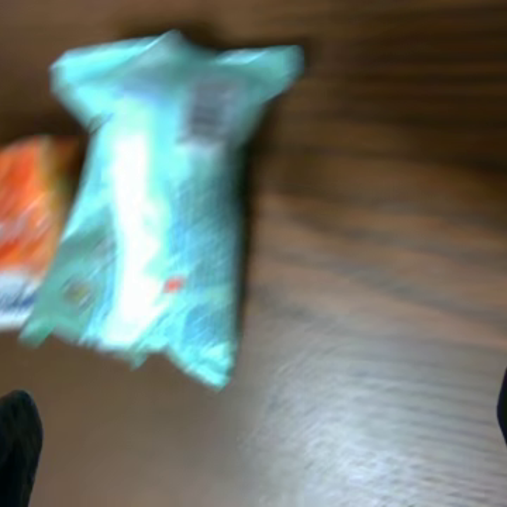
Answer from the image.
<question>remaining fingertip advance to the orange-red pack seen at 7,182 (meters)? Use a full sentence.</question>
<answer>For the fingertips to be even with the orange-red pack seen at 7,182, the arm must advance 0.099 meters.</answer>
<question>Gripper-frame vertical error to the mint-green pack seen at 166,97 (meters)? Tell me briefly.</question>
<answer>The gripper should go 0.056 meters up.</answer>
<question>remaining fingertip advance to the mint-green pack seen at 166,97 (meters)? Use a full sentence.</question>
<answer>For the fingertips to be even with the mint-green pack seen at 166,97, the arm must advance 0.073 meters.</answer>
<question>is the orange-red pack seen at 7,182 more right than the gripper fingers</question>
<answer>No.</answer>
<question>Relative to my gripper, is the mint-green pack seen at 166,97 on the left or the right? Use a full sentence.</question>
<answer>In this image, the mint-green pack seen at 166,97 sits on the gripper's left.</answer>
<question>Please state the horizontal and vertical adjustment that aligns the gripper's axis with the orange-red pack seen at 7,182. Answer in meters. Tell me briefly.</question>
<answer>The gripper should go 0.096 meters left and 0.023 meters up.</answer>
